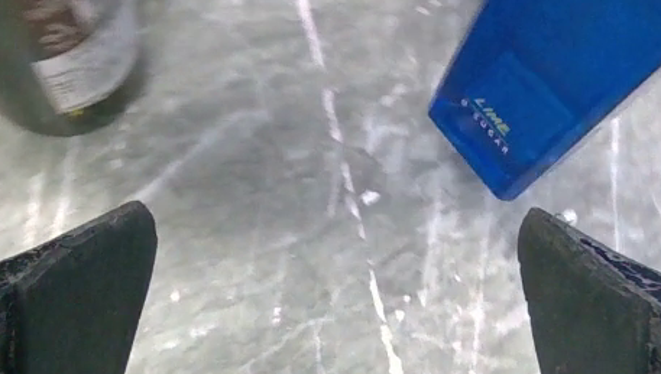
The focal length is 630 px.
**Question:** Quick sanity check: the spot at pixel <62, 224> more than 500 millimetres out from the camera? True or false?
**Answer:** false

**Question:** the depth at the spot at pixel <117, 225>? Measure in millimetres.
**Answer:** 128 millimetres

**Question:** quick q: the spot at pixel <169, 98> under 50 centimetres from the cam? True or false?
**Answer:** true

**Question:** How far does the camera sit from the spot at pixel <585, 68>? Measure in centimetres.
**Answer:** 20.9 centimetres

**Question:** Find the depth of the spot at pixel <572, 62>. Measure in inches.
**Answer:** 8.3 inches

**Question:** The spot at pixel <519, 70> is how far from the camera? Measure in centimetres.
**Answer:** 23.4 centimetres

